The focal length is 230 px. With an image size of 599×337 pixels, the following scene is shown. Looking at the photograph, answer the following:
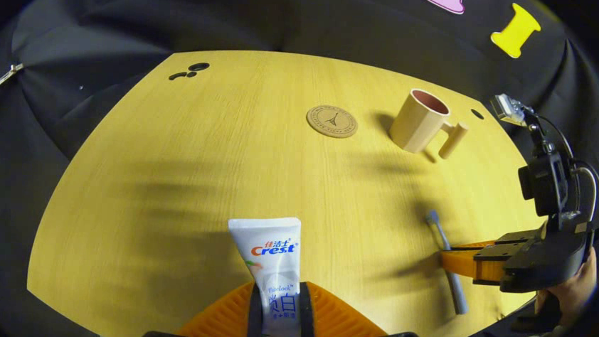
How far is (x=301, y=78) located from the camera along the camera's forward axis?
49.9 cm

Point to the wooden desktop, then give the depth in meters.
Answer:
(185, 173), 0.287 meters

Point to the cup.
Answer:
(422,119)

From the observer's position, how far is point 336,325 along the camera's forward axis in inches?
3.17

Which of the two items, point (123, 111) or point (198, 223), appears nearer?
point (198, 223)

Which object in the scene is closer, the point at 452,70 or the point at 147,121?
the point at 147,121

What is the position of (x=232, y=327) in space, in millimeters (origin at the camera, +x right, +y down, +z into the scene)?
(-29, 80, 75)

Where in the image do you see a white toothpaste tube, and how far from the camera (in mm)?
(276, 259), 110 mm

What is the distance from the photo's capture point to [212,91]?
42.5cm

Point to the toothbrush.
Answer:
[457, 293]

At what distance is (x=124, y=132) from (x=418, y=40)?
0.761m

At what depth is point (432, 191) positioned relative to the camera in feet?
1.086

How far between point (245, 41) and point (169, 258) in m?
0.631

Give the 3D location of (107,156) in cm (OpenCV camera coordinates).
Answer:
(-32.1, -3.1, 28.3)

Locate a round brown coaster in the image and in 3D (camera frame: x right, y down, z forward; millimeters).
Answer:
[331, 121], at (57, -94, 395)

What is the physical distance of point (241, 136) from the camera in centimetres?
34.7

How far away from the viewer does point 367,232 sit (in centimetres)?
26.8

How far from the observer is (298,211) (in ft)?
0.901

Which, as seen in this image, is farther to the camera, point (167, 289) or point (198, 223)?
point (198, 223)

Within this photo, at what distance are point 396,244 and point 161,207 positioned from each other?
0.308m

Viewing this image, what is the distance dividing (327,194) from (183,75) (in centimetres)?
47.0

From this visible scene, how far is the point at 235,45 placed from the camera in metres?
0.560
